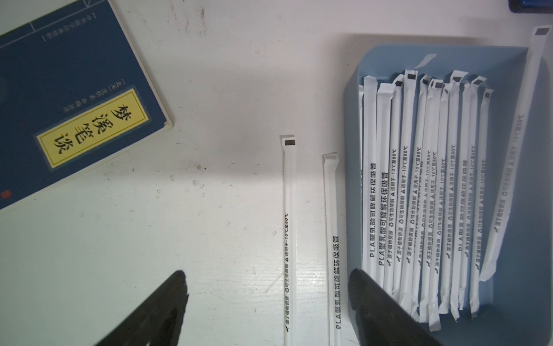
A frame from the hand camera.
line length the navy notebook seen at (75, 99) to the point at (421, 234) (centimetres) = 35.5
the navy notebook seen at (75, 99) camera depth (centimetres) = 17.3
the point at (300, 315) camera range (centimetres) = 20.1
